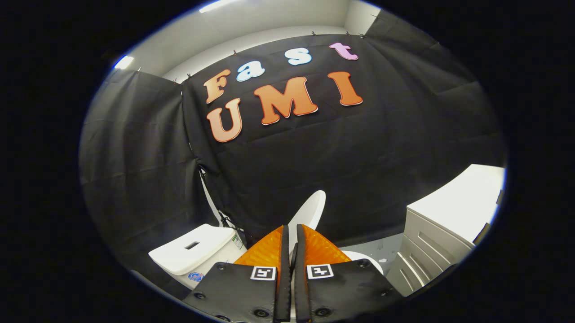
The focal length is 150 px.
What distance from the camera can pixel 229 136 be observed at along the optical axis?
41.14 inches

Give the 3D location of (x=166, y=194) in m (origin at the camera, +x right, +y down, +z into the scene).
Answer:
(-0.867, 0.219, 0.731)

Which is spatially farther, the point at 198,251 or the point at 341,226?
the point at 341,226

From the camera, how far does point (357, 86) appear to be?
81.7cm

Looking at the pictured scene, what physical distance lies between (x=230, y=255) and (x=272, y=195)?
0.707m

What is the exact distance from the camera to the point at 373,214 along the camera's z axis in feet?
3.183

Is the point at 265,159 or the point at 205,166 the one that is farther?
the point at 205,166

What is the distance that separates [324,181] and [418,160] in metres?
0.776

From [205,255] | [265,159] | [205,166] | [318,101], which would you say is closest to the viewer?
[205,255]

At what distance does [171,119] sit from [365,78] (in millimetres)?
1655

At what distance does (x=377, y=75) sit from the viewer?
76.6cm

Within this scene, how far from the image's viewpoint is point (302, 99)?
0.896m

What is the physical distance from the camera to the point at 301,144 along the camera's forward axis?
37.88 inches

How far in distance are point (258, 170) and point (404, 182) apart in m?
1.116

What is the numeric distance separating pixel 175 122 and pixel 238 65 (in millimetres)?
830

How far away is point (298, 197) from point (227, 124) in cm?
83.6

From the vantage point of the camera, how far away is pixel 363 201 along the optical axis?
963 millimetres

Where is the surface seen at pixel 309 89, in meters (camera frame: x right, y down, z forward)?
(0.124, -0.620, 0.882)

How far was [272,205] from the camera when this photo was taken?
112.3 centimetres

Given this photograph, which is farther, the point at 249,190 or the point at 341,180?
the point at 249,190

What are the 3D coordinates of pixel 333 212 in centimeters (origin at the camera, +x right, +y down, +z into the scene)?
(31.6, 38.8, 102.9)

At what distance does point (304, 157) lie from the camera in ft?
3.213

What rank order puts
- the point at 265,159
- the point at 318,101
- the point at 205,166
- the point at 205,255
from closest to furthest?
the point at 205,255, the point at 318,101, the point at 265,159, the point at 205,166
